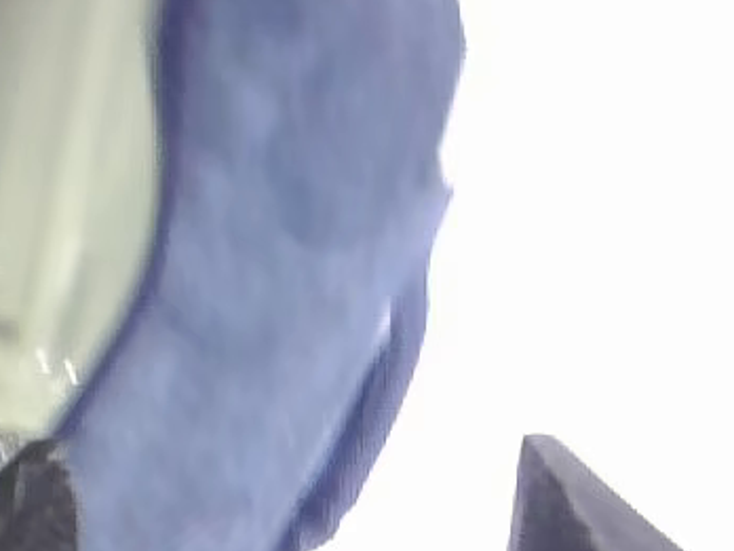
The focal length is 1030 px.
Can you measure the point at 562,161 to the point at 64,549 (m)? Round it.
0.21 meters

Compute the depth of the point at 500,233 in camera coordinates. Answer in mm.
301 millimeters

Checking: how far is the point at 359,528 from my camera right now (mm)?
317 millimeters

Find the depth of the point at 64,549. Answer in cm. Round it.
11 centimeters

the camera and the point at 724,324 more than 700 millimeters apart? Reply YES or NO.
NO

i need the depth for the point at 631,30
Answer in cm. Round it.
29 centimeters

